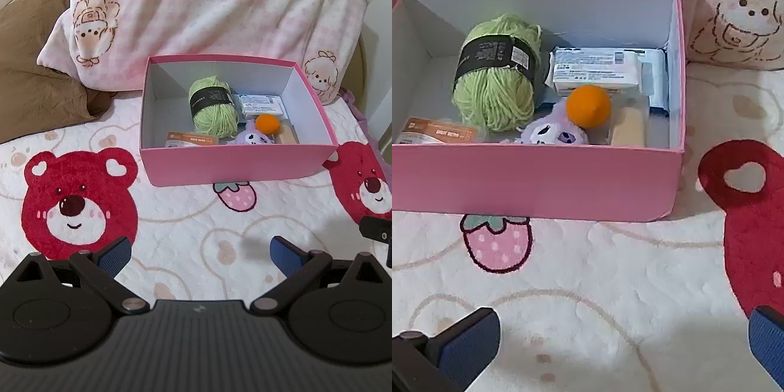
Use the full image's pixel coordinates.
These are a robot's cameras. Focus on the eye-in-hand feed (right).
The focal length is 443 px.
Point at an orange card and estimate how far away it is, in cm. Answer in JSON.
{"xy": [437, 130], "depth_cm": 36.4}
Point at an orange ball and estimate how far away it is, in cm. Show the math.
Location: (589, 106)
Opposite edges: (565, 107), (612, 107)
Apparent span = 612 − 565 = 47 px
Real span ≈ 4.0 cm
Distance from the camera = focal length × real span / apparent span = 443 × 4.0 / 47 = 37.7 cm
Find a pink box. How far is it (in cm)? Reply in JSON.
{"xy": [522, 183], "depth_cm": 31.0}
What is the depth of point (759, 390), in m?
0.291
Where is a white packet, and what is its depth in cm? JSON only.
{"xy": [597, 70], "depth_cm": 38.5}
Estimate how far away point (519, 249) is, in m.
0.348
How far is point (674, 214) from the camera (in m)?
0.359
